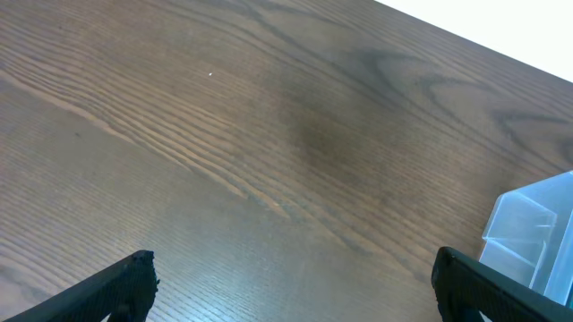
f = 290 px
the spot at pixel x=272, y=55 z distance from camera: 408 mm
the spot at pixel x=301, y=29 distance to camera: 422 mm
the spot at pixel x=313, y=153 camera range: 376 mm
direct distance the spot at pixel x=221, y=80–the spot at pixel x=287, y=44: 109 mm
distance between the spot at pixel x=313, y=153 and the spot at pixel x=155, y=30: 284 mm
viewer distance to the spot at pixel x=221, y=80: 395 mm
